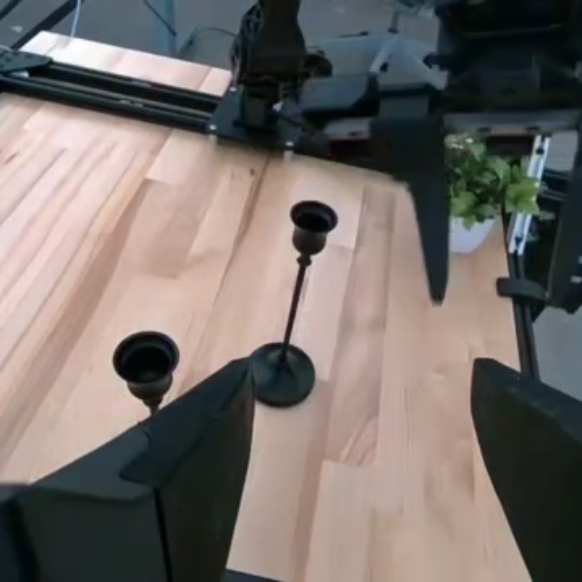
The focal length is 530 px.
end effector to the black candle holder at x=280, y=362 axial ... 0.356 metres
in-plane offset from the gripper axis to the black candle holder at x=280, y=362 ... 0.049 metres left; 0.176 metres down
